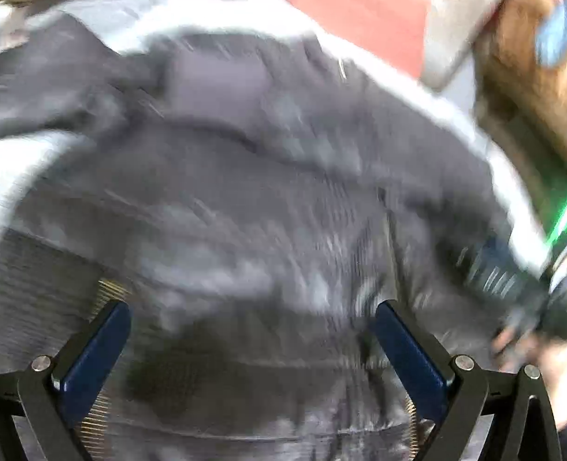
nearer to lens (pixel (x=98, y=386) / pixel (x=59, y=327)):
pixel (x=98, y=386)
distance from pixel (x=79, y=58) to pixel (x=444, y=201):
34.4 cm
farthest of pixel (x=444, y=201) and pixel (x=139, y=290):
pixel (x=444, y=201)
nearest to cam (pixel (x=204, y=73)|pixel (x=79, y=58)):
pixel (x=79, y=58)
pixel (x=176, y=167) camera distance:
16.2 cm
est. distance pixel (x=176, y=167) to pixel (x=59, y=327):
11.4 cm
